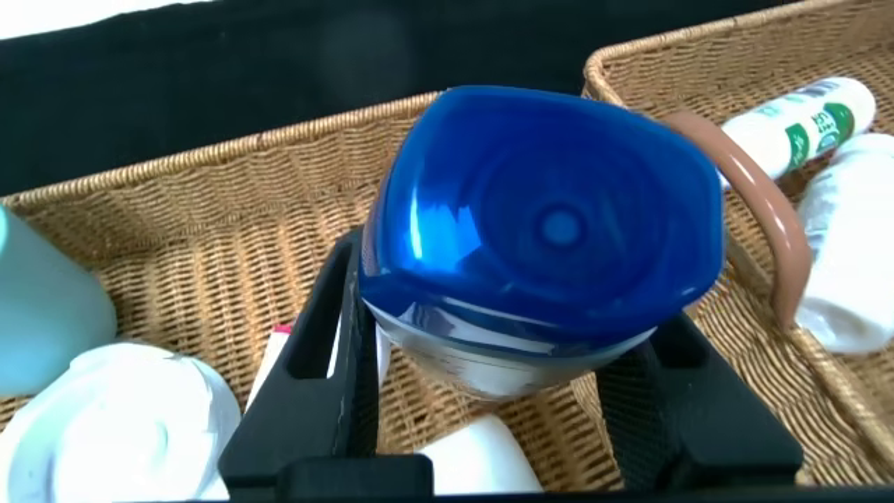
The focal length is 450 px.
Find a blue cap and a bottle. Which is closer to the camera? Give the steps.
Blue cap: pixel (545, 224), depth ≈ 6.4 cm
Bottle: pixel (787, 132), depth ≈ 29.8 cm
Comparison: 6.4 < 29.8
Closer to the camera: blue cap
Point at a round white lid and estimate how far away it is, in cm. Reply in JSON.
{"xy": [116, 439], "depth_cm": 22.2}
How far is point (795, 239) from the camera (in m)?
0.18
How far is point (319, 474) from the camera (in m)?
0.06
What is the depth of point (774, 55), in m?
0.39
